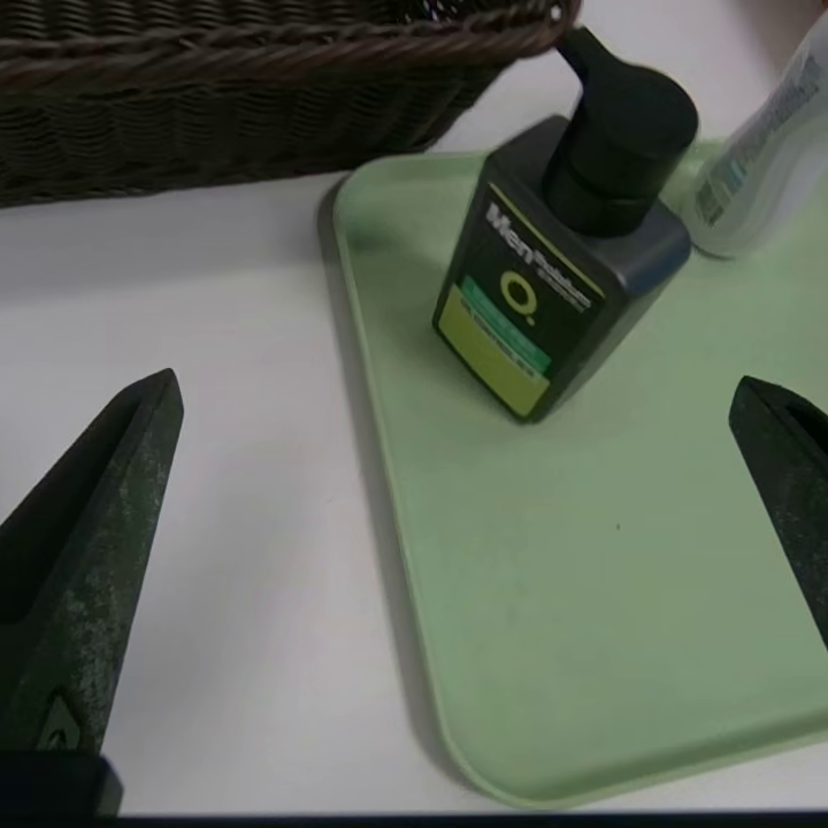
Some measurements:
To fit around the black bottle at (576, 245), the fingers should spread 6.4 centimetres.
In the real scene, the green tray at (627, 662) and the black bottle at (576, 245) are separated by 15.0 centimetres, point to point.
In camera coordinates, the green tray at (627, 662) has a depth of 26.5 centimetres.
